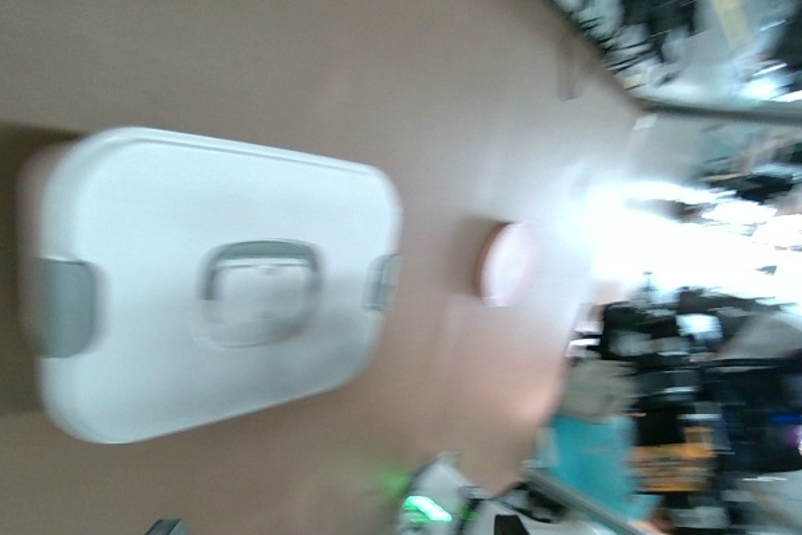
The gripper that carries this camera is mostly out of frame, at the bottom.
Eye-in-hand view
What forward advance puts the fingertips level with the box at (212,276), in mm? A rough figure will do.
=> 258
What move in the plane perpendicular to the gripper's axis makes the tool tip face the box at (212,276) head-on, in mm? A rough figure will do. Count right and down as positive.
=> -120, -81
